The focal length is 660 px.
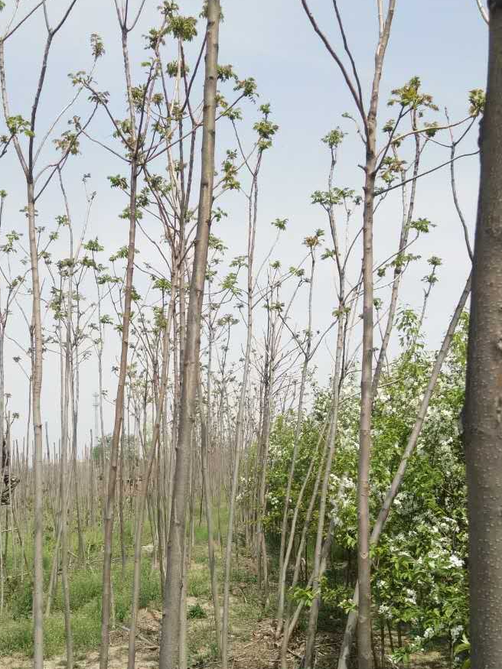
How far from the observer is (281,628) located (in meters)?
8.09

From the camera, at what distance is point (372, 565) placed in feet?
18.9

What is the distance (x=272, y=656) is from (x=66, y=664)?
8.03ft

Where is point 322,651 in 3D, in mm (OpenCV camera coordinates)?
(884, 3946, 8089)

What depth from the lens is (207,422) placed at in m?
9.46

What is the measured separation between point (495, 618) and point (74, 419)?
26.7 feet

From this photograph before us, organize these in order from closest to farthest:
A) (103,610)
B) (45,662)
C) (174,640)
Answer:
(174,640) → (103,610) → (45,662)

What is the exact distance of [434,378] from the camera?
329cm

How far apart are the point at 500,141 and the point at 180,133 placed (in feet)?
12.8

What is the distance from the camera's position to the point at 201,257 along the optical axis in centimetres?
234

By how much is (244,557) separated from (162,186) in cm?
1011

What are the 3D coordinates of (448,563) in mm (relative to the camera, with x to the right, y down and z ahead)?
(1384, 1617, 4678)

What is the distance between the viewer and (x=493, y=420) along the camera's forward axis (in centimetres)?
106

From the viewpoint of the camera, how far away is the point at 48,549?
12893 mm

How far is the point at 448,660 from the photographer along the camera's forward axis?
7146mm

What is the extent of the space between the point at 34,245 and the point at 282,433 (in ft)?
30.4

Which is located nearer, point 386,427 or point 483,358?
point 483,358

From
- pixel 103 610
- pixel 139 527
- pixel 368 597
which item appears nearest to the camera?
pixel 368 597

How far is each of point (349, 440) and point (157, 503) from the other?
224cm

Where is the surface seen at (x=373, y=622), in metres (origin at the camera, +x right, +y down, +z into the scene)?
(1.30, 3.06, 6.95)

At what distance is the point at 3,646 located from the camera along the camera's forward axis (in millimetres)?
7607

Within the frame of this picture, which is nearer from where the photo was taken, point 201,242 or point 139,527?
point 201,242

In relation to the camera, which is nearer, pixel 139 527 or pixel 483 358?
pixel 483 358
